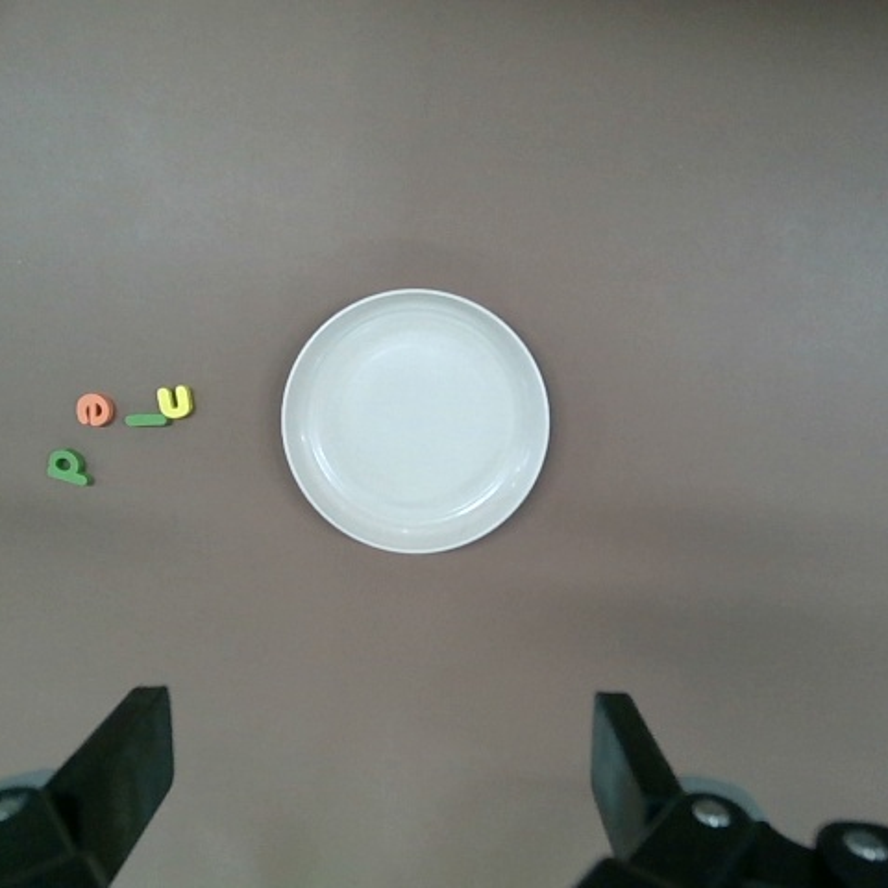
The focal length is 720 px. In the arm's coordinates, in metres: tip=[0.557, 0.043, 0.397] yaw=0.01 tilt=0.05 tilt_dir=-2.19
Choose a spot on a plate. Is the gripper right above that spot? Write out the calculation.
Plate: pixel (417, 411)
Where the gripper would land: (430, 445)
Error right in the picture ~ -0.010 m
Error up in the picture ~ 0.026 m
Picture right, in the arm's axes = (cos(yaw), sin(yaw)) = (cos(0.01), sin(0.01)) = (1.000, 0.010)
Picture up, in the arm's axes = (-sin(yaw), cos(yaw)) = (-0.010, 1.000)
Move = error right * picture right + error up * picture up = -0.010 * (1.000, 0.010) + 0.026 * (-0.010, 1.000) = (-0.010, 0.026) m
Goal = tip + move = (0.557, 0.043) + (-0.010, 0.026) = (0.547, 0.069) m
Length of the move = sqrt((-0.010)**2 + 0.026**2) = 0.028 m
Lined up (within 0.02 m)? 0.028 >= 0.02, so no
